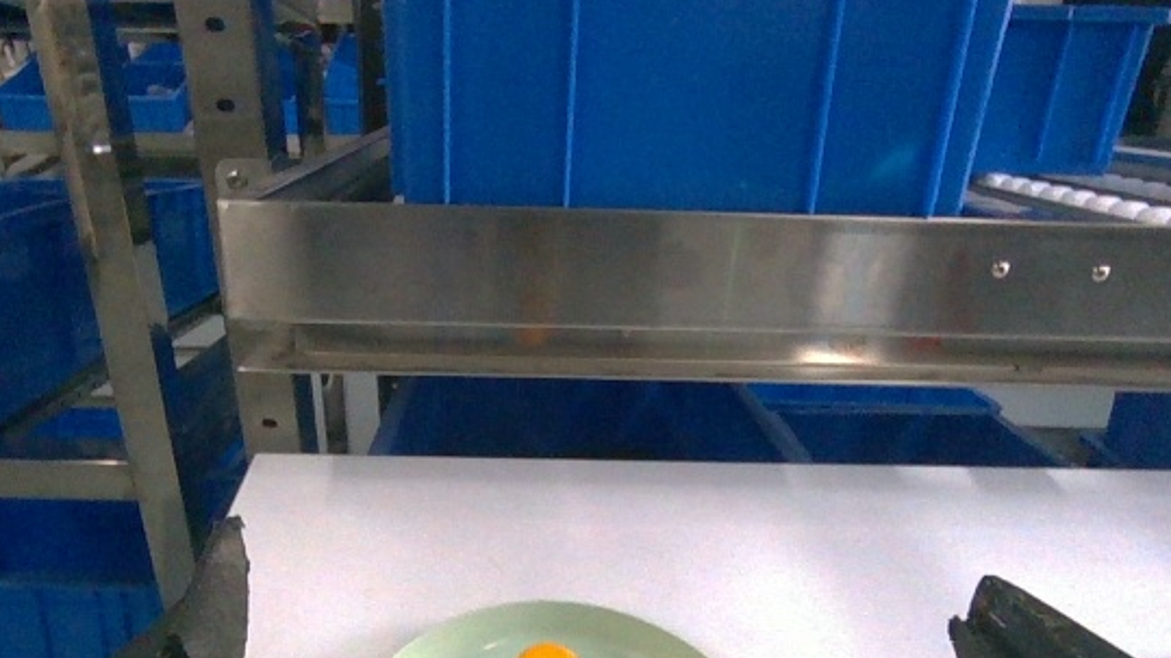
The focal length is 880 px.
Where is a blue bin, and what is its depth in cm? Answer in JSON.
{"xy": [655, 46], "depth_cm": 45.2}
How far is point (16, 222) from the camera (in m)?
0.732
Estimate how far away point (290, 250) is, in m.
0.490
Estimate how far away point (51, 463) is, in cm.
68.9
